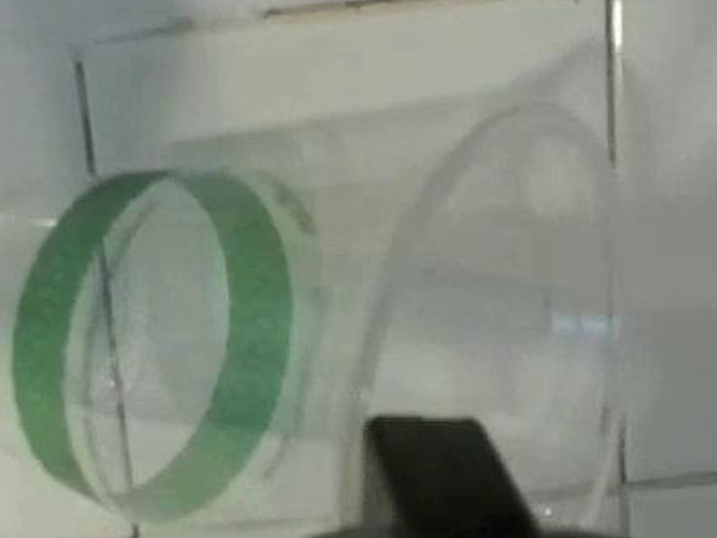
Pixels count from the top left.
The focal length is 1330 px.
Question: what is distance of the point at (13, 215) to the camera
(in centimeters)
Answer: Roughly 28.2 cm from the viewpoint.

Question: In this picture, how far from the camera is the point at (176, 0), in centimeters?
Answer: Looks like 27.9 cm.

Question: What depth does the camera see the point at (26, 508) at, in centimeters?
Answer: It's about 29.4 cm away.

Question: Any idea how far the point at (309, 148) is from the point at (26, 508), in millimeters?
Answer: Approximately 103 mm.

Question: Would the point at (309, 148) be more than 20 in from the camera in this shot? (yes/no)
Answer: no

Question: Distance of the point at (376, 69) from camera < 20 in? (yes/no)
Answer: yes

